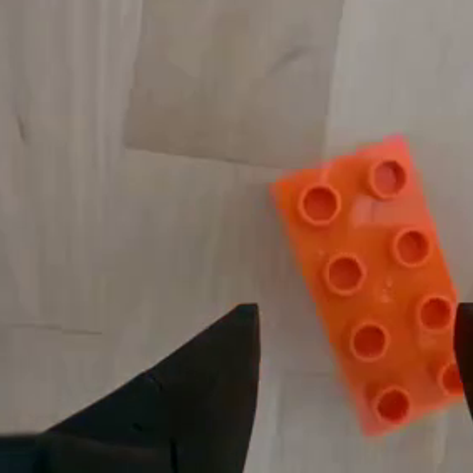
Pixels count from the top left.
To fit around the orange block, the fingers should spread 3.2 cm.
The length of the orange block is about 6.3 cm.
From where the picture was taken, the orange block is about 12.4 cm away.
